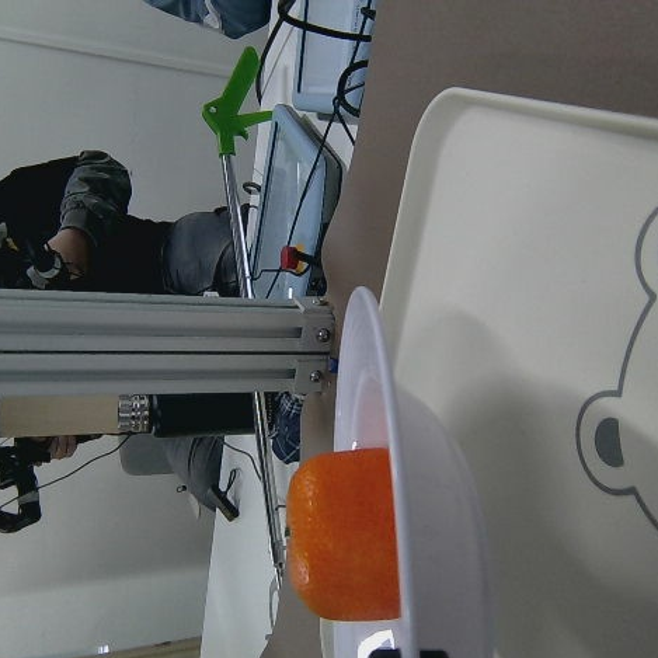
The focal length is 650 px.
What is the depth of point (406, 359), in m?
0.365
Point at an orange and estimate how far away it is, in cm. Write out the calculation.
Location: (343, 543)
Edges: (335, 453), (346, 619)
Size in the image = √((346 - 335)² + (619 - 453)²) = 166 px
Real size ≈ 5.4 cm
Depth = focal length · real size / size in the image = 650 · 5.4 / 166 = 21.1 cm
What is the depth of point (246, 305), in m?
0.455
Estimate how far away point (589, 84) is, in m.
0.241
